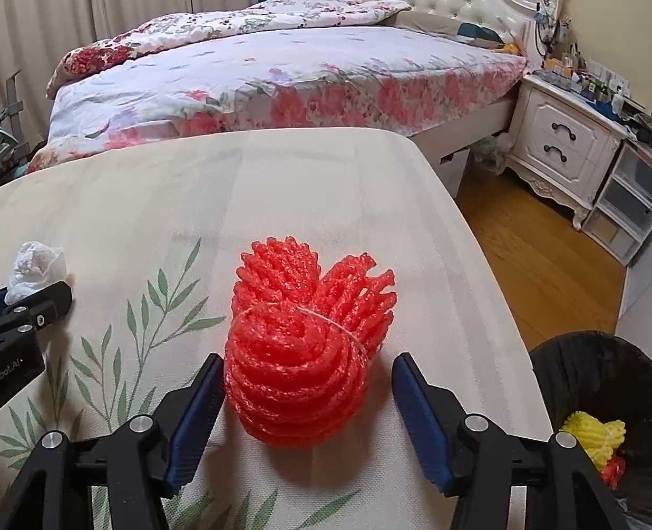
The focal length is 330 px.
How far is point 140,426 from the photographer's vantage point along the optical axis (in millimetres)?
65

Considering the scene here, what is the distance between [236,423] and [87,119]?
0.551 meters

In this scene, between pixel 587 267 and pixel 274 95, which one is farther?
pixel 587 267

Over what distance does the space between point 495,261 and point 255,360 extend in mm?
1146

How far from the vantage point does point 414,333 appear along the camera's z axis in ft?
0.457

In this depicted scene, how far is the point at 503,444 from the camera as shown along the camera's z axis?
63 millimetres

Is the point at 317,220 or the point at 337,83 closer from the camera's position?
the point at 317,220

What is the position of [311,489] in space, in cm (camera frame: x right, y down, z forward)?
(-0.4, 7.9, 9.5)

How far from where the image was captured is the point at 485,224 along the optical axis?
1.182 m

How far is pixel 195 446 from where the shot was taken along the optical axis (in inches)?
2.96

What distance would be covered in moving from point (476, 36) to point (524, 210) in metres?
0.837

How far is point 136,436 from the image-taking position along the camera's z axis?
6.2 cm

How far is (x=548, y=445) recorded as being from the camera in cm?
6.1

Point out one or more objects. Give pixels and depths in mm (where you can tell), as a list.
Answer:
- yellow foam net (594, 437)
- bed (283, 70): 519 mm

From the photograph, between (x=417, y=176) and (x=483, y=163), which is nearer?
(x=417, y=176)

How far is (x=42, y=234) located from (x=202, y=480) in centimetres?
22.6

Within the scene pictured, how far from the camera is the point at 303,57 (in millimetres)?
596

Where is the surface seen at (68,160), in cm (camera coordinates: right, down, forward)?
(-29.6, -12.7, 27.6)
